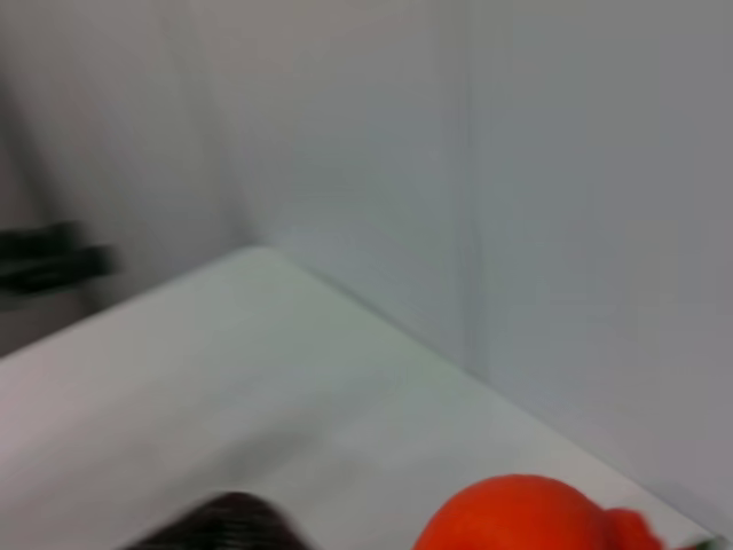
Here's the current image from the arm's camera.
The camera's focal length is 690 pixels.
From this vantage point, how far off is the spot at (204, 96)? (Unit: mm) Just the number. 707
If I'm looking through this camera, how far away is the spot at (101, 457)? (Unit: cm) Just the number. 56.5
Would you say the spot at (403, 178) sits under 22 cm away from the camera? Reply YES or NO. NO
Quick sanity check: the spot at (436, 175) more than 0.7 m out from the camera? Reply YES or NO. NO
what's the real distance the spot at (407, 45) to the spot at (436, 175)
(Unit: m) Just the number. 0.089
